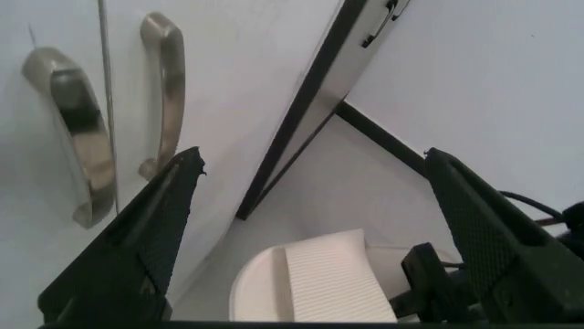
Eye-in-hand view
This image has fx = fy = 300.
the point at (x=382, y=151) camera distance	121.2 cm
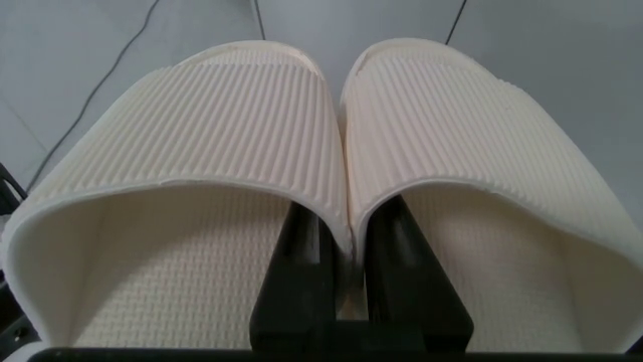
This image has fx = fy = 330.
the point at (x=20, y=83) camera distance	85.7 cm
